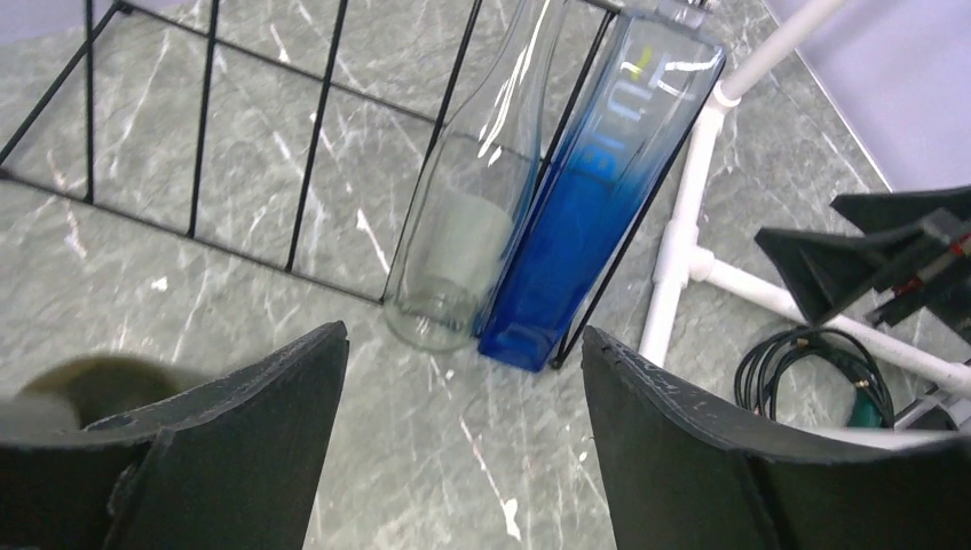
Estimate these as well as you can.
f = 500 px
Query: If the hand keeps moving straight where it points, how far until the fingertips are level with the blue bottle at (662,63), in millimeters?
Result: 194 mm.
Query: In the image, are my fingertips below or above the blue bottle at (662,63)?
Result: Below.
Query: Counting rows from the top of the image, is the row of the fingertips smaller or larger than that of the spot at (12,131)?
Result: Larger.
